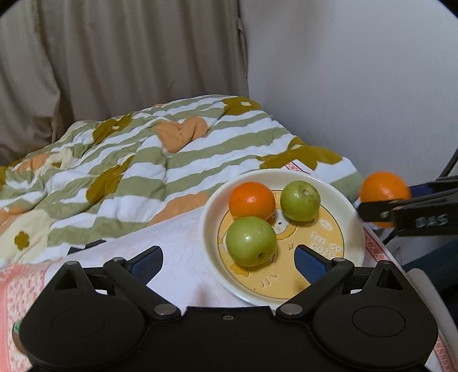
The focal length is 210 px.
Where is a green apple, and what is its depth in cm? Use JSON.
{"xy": [250, 237], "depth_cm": 20.8}
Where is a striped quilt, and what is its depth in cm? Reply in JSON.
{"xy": [115, 177], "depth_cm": 60.3}
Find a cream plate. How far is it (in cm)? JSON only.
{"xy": [334, 234], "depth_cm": 25.3}
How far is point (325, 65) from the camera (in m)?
0.626
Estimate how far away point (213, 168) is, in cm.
64.2
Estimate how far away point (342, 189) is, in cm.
46.8
